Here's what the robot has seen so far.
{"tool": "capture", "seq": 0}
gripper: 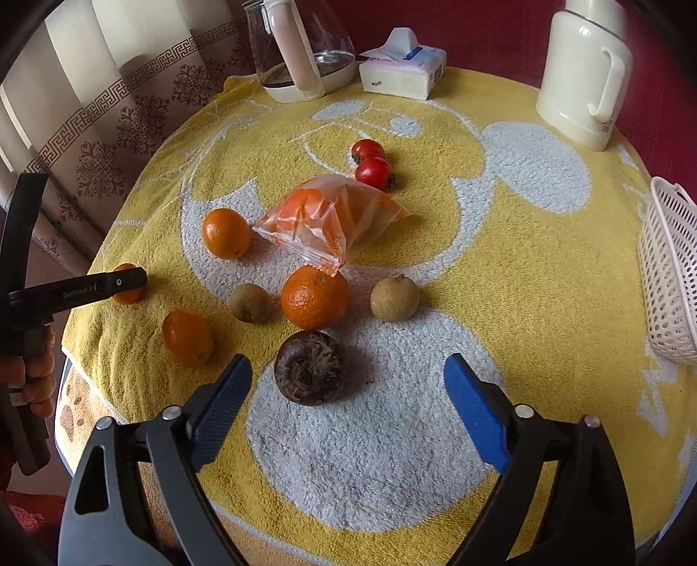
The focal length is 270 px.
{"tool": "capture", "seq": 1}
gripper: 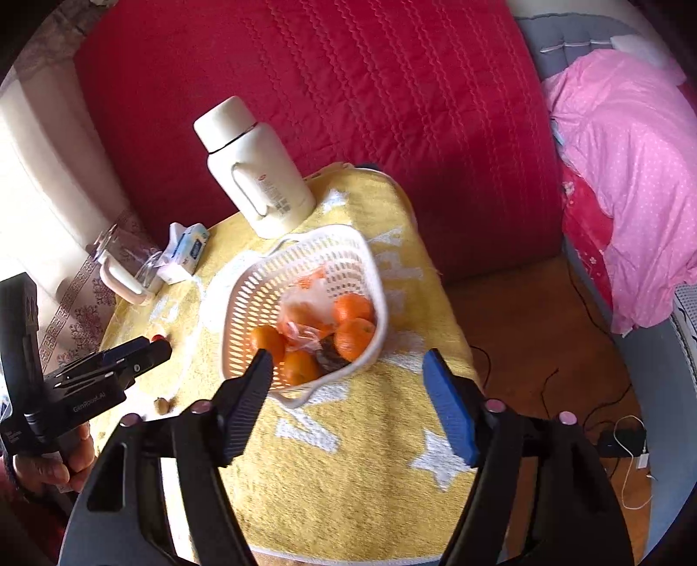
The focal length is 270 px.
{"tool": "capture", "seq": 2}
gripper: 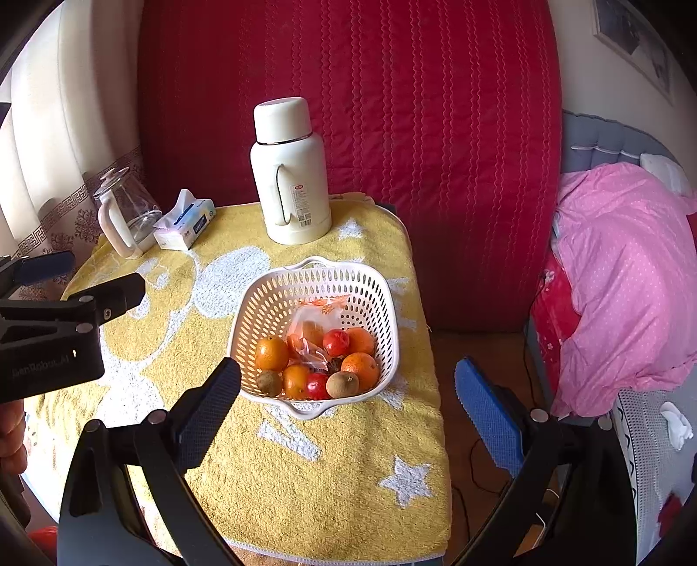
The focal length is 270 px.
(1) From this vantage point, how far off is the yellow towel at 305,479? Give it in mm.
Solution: 212
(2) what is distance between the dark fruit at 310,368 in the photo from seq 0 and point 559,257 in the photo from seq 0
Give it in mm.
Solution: 192
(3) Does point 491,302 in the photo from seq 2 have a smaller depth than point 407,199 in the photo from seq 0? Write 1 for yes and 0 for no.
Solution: 0
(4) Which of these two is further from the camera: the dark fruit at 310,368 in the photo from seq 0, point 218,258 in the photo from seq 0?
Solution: point 218,258 in the photo from seq 0
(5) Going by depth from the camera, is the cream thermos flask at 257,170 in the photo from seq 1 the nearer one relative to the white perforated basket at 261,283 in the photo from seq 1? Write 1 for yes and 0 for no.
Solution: 0
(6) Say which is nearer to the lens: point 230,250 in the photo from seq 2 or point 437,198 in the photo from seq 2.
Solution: point 230,250 in the photo from seq 2
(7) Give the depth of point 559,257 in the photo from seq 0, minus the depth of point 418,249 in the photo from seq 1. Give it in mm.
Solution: -174
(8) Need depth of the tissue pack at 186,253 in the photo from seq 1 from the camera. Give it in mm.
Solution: 484
